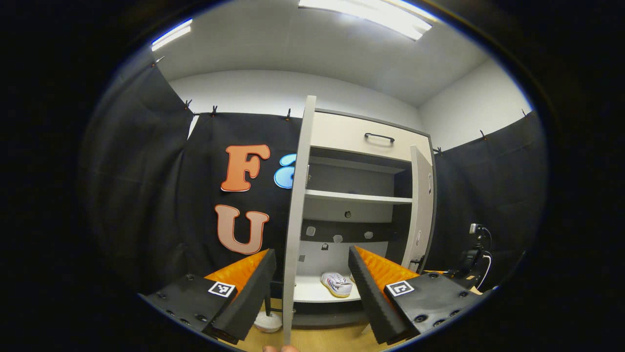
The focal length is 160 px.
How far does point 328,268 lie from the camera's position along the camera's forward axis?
0.673 metres

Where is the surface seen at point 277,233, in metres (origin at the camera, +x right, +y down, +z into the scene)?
(-0.167, 0.302, 0.703)

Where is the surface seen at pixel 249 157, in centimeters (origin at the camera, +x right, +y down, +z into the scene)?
(-32.3, -12.6, 76.5)

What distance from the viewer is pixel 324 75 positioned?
1.319 m

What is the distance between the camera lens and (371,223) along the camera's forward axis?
734 millimetres

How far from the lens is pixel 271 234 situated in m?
0.700

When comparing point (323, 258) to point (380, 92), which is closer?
point (323, 258)

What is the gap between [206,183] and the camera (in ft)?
2.370

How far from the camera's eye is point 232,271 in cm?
8.6

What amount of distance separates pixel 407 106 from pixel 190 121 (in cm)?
211.3

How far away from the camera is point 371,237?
2.356ft

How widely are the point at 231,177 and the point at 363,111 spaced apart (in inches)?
48.49

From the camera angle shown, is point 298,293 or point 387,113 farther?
point 387,113

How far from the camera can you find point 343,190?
0.715 meters

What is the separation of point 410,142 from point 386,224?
1.643ft

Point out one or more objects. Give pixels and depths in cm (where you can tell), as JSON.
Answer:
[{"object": "wooden floor", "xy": [322, 340]}, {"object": "black handle", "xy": [379, 137], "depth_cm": 46.9}, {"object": "shoe cabinet", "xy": [361, 128], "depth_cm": 47.4}, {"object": "stand", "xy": [471, 253]}]

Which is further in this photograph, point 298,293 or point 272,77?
point 272,77

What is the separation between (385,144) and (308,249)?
623mm
